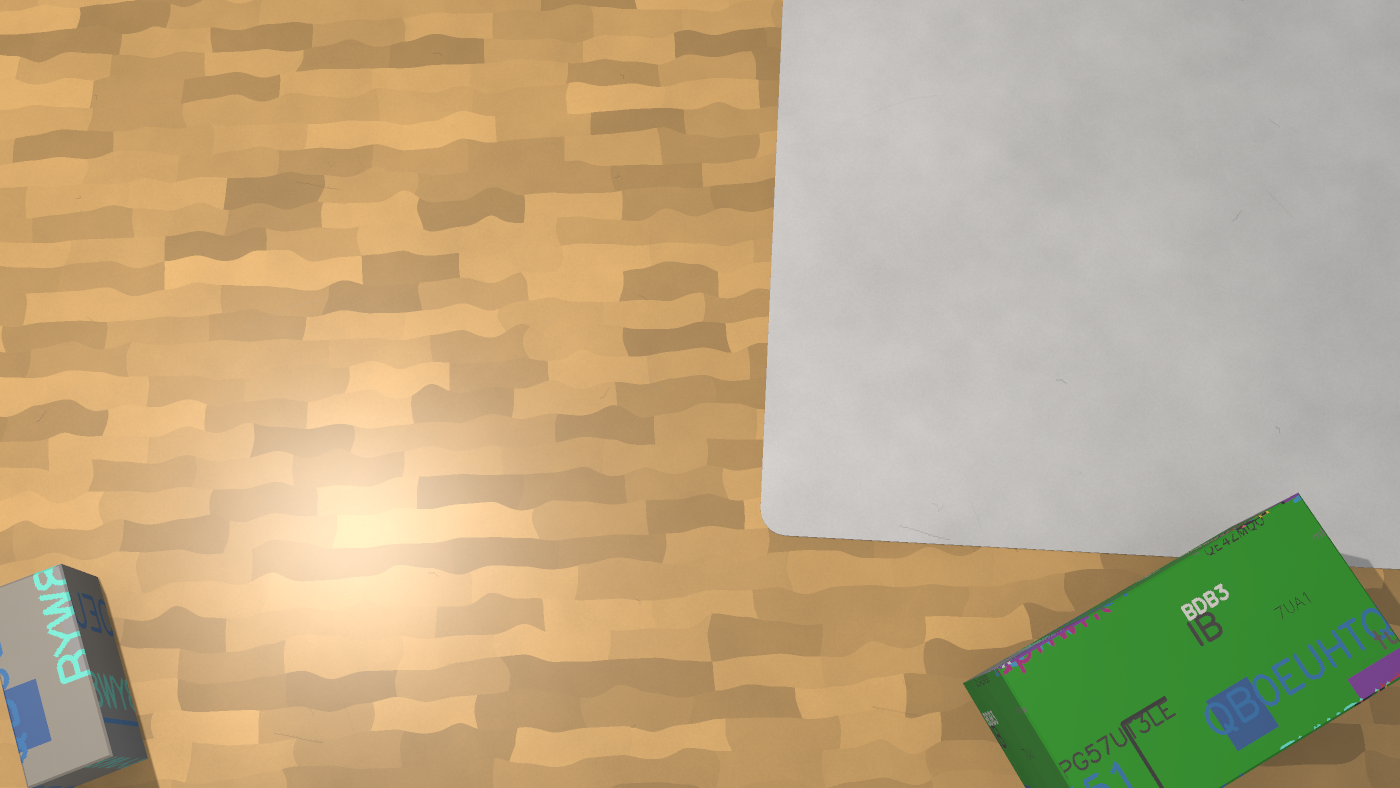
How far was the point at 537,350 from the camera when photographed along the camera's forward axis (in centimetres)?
57.8

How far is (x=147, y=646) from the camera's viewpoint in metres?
0.544

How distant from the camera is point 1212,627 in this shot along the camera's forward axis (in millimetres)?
479

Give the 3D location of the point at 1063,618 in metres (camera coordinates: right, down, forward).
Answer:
(0.142, 0.088, 0.547)

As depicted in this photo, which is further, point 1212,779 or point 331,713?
point 331,713

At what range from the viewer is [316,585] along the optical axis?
0.551m

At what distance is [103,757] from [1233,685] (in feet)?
1.295

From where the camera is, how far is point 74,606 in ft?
1.695

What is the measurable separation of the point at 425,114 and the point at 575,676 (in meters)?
0.249

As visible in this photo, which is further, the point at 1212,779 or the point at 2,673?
the point at 2,673

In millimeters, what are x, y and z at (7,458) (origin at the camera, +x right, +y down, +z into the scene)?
(-279, 26, 565)

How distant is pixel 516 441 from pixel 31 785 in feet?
0.701

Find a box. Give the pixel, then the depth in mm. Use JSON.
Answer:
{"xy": [65, 680], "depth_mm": 507}

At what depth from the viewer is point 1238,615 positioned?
0.480m

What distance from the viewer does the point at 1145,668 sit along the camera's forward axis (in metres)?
0.476

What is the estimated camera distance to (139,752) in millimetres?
526
